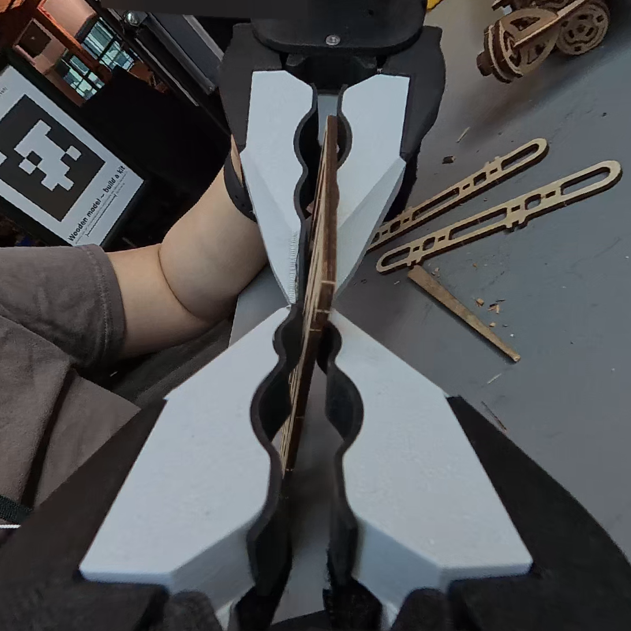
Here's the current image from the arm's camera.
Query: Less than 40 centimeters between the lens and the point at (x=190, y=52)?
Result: no
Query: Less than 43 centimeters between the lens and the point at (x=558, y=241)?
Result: yes
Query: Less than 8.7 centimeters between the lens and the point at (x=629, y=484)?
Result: no
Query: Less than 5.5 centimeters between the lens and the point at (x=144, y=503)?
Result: no
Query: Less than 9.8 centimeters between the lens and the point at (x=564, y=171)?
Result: no
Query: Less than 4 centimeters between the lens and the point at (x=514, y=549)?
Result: no
